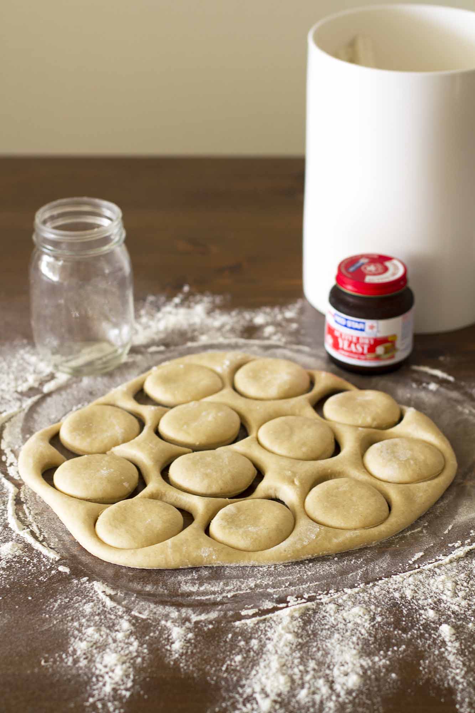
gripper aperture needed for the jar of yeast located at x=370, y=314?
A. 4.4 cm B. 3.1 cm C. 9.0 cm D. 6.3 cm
D
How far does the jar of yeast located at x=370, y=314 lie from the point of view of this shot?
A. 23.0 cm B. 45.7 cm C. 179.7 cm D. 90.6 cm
D
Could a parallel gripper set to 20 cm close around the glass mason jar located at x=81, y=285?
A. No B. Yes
B
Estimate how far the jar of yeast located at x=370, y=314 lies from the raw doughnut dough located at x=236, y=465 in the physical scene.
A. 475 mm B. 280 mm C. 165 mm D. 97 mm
C
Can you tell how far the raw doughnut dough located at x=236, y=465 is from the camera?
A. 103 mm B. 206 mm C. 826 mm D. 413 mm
C
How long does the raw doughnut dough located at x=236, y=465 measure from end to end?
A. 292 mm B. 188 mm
A
